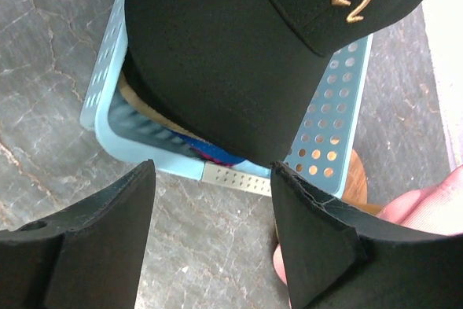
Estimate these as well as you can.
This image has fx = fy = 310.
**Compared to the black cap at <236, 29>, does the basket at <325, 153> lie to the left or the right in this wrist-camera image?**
right

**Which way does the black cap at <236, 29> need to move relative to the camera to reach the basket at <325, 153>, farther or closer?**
farther

